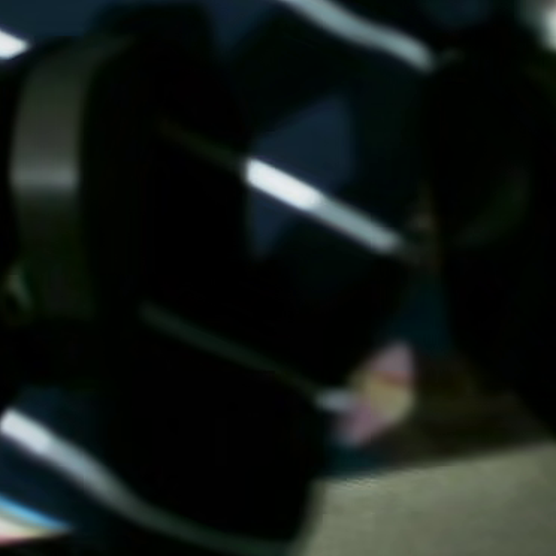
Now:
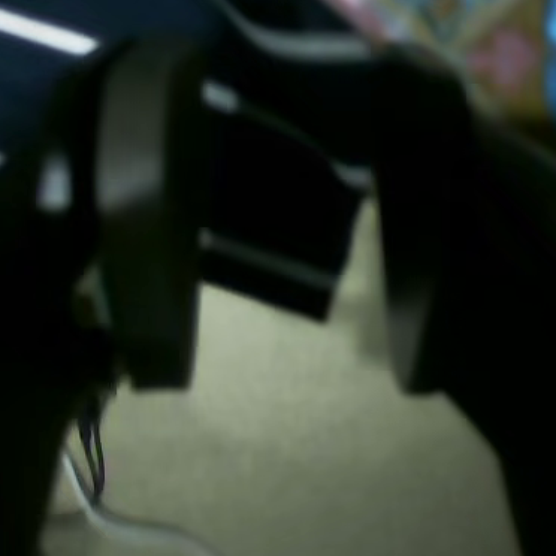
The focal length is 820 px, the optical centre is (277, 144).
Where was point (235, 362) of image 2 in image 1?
hidden
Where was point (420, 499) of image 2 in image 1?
out of view
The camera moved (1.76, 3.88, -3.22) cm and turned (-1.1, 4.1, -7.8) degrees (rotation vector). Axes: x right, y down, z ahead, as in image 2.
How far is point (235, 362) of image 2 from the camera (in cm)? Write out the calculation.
Same point in image 1: hidden, so can't triangulate
Depth by eye ≈ 97.0 cm
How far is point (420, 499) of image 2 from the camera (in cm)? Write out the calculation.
Same point in image 1: out of view, so can't triangulate
Depth by eye ≈ 99.9 cm
